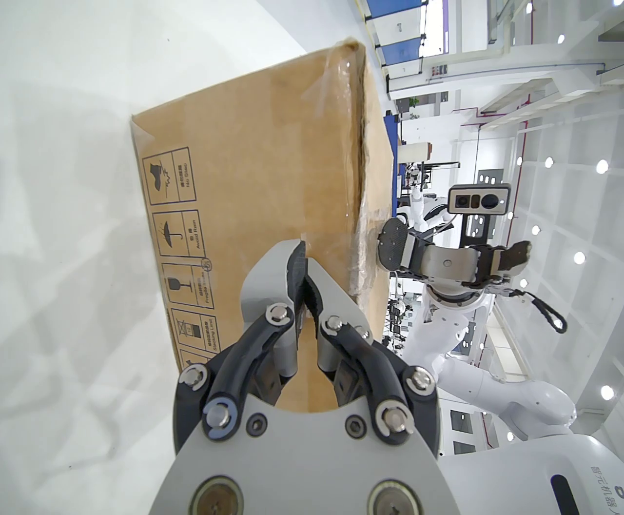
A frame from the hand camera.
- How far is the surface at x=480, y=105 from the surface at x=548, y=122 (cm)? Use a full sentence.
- The distance from the surface at x=480, y=105 to the surface at x=548, y=122 is 177.7 cm.
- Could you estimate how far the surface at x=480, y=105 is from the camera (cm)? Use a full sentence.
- The range from the camera to the surface at x=480, y=105 is 595.8 cm.
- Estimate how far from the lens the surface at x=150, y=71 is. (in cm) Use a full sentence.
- Measured from the camera, the surface at x=150, y=71 is 16.8 cm away.
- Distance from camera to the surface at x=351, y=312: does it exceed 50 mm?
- yes
